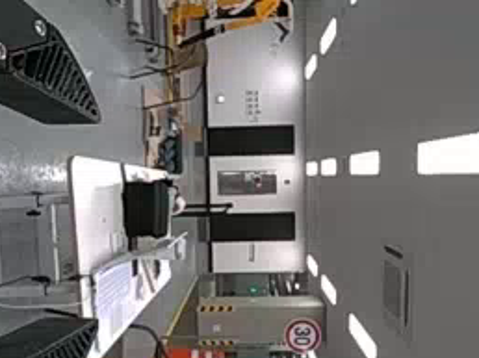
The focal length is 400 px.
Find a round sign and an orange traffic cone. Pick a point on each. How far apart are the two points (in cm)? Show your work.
Round sign: pixel (303, 329), depth ≈ 522.6 cm
Orange traffic cone: pixel (186, 357), depth ≈ 482.0 cm
Offset in the image plane ≈ 148.4 cm
Depth offset = 522.6 − 482.0 = 40.6 cm
Straight-line distance = √(offset in the image plane² + depth offset²) = √(148.4² + 40.6²) = 153.9 cm
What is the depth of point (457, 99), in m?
2.934
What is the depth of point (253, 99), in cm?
751.2
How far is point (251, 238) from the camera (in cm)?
781.6
